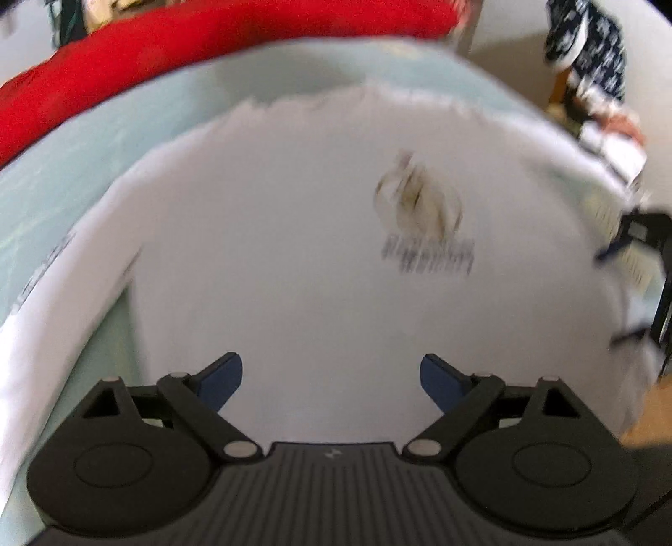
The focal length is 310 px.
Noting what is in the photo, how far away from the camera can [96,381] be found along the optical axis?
0.16 m

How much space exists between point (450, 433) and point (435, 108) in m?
0.42

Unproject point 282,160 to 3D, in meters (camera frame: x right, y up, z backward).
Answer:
(-0.043, 0.112, -0.273)

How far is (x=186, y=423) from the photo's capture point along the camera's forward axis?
0.221 feet

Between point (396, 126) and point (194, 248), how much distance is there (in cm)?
25.4

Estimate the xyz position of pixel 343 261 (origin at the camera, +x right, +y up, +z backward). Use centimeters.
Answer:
(1.0, 1.5, -22.0)

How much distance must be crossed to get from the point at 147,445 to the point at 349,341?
0.490 feet

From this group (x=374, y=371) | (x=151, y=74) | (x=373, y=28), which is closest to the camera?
(x=374, y=371)

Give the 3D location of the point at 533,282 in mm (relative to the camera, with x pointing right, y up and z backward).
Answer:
(178, 0, -233)

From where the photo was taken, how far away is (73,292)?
0.20 m

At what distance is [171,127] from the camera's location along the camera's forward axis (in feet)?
1.05

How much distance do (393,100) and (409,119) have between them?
5.1 cm

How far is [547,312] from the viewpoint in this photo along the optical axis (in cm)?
22.0

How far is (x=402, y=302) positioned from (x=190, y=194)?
0.642 feet

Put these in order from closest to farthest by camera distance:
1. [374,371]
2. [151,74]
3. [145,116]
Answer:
1. [374,371]
2. [145,116]
3. [151,74]

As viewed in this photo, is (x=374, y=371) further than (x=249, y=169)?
No

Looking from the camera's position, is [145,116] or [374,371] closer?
[374,371]

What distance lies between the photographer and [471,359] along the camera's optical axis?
0.20 meters

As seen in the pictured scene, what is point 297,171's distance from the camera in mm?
265

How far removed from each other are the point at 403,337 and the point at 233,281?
11.9 cm

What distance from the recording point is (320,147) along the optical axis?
0.29 m

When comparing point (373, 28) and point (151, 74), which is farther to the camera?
point (373, 28)

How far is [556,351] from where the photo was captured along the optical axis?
0.20 metres
